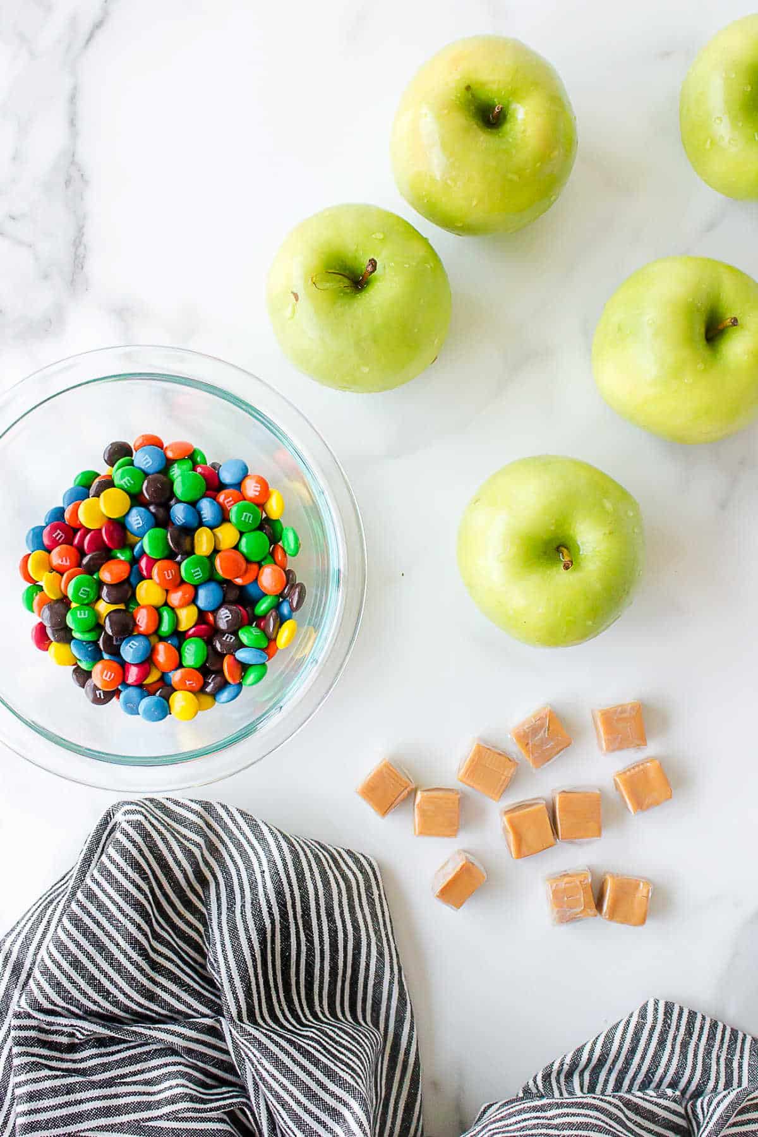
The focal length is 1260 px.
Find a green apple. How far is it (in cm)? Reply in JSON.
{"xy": [483, 136], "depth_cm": 51.8}
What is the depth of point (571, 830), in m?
0.590
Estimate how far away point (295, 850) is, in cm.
58.3
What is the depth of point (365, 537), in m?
0.592
